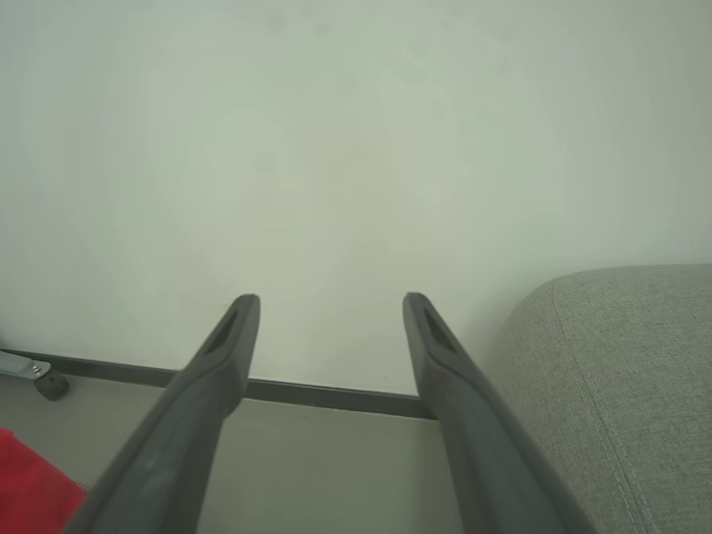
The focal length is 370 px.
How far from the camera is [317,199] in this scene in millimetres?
441

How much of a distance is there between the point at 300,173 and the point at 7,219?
1.677 ft

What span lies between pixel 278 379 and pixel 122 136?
42.7cm

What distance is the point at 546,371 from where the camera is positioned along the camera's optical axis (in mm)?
278

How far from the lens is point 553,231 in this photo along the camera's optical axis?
40.3 cm

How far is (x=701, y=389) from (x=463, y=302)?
0.911 ft

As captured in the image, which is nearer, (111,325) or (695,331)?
(695,331)

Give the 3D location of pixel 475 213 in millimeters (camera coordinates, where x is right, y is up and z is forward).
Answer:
(132, 59, 412)

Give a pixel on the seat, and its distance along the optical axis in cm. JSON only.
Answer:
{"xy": [641, 355], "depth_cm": 23.6}

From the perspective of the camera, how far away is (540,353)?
0.29 meters

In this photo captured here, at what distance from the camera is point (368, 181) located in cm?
41.8

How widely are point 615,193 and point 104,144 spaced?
1.956 feet

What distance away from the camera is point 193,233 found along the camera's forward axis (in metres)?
0.50

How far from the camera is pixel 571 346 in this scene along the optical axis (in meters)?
0.27

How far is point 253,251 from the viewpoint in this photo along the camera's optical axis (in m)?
0.49

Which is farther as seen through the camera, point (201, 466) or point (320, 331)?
point (320, 331)

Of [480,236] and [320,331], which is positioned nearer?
[480,236]

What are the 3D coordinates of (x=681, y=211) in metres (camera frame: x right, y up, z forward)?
(0.328, 0.057, 0.366)
